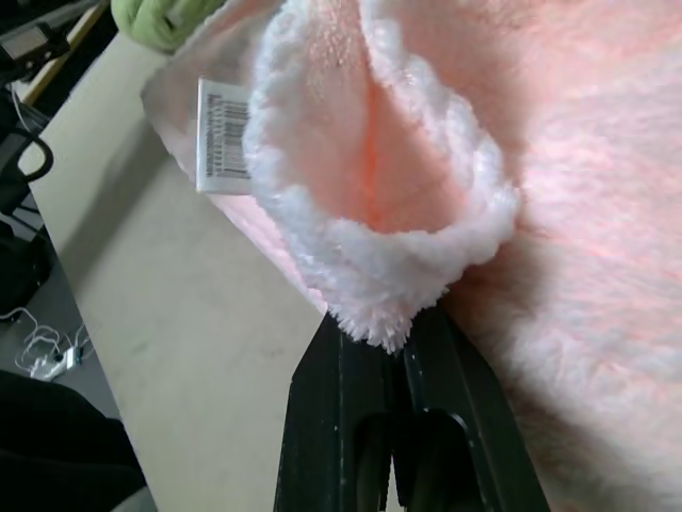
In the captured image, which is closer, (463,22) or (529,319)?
(529,319)

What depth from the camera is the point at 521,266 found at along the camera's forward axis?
0.076 m

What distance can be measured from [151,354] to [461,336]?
166 millimetres

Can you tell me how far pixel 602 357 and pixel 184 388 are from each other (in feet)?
0.495

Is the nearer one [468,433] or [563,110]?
[468,433]

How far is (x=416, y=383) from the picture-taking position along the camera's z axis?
0.061 m

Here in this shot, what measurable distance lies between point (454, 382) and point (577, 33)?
0.255ft

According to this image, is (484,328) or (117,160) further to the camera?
(117,160)

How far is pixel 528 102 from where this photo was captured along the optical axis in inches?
3.36

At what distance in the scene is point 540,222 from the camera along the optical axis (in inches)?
3.01

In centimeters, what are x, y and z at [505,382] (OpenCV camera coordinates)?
(2.9, 2.2, 7.3)

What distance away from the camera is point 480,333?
0.075 m

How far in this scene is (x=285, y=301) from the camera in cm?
15.7

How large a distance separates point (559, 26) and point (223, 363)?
0.488 feet

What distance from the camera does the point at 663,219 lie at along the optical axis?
0.067 m

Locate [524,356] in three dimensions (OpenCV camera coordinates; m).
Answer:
(0.032, 0.017, 0.071)

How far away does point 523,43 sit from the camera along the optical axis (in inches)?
3.66

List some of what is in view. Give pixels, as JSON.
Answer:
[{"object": "white label", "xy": [222, 133]}]
